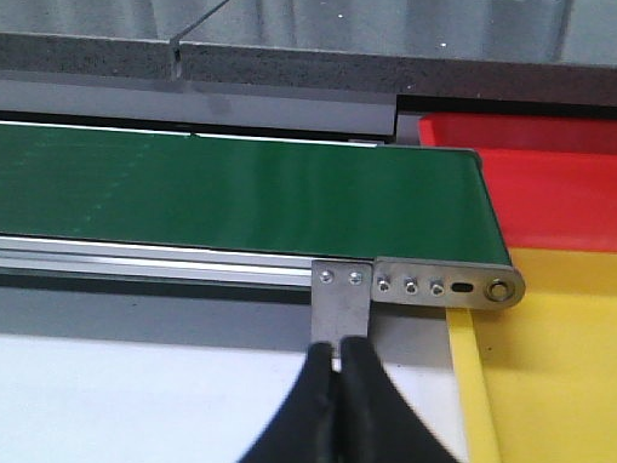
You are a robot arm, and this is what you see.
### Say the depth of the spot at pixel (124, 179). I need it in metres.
Maybe 0.396 m.

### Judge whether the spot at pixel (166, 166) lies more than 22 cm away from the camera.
Yes.

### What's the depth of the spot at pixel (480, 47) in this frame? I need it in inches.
It's roughly 24.0 in from the lens.

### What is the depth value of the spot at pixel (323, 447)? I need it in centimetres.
It's about 7.7 cm away.

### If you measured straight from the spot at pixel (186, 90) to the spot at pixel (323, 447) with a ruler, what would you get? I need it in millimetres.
Around 596 mm.

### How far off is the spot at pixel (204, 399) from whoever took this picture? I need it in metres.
Its depth is about 0.328 m.

